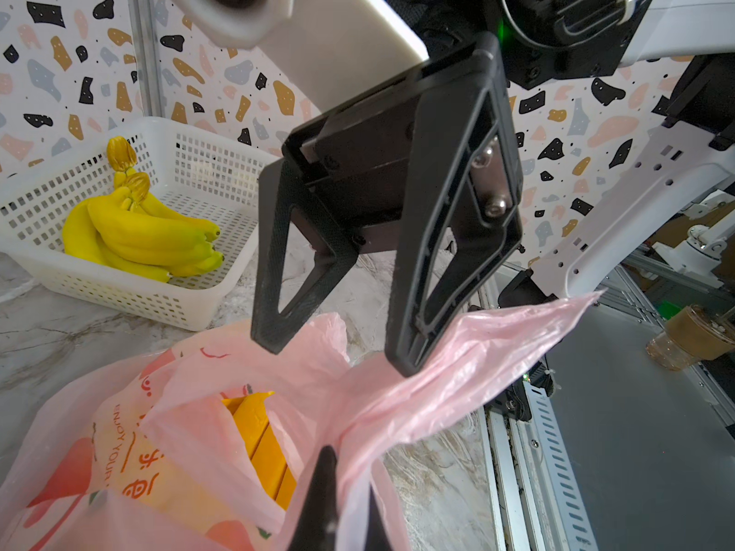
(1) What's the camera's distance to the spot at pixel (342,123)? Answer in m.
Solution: 0.124 m
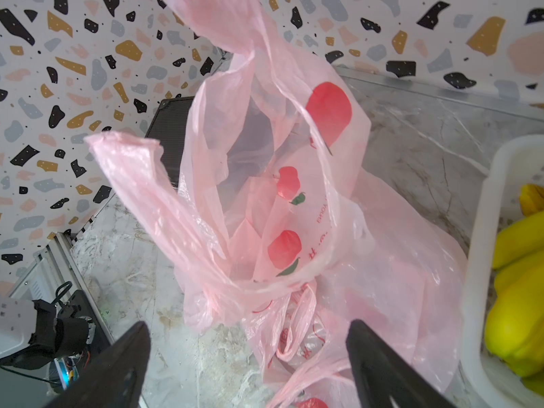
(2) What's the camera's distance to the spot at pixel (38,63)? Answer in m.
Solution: 0.431 m
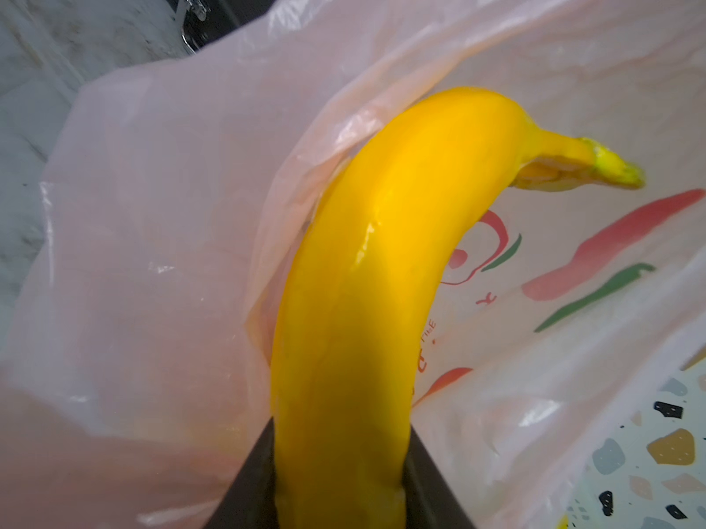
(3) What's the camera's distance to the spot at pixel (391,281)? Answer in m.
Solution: 0.061 m
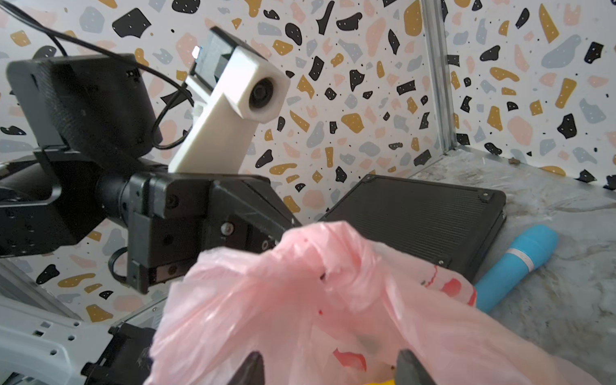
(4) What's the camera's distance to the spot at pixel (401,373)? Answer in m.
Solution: 0.083 m
